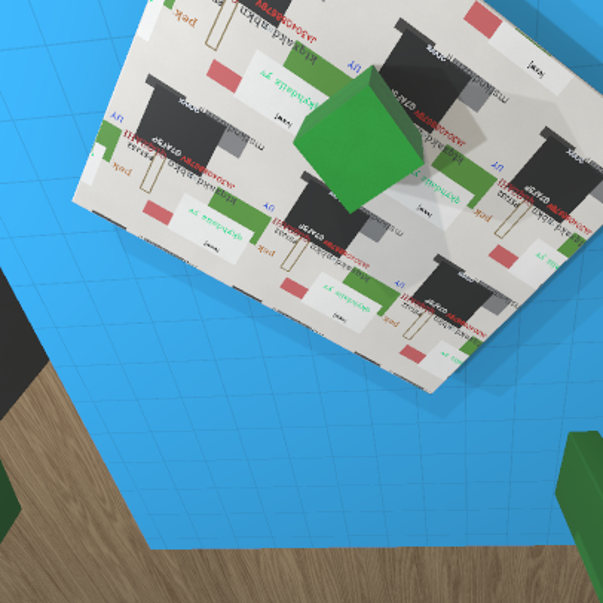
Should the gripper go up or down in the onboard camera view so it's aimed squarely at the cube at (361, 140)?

Up.

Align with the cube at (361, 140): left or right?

Right.

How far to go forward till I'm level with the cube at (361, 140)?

16.0 centimeters.

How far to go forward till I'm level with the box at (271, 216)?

20.7 centimeters.

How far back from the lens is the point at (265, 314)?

36.1 centimeters.

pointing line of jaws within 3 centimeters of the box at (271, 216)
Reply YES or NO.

NO.

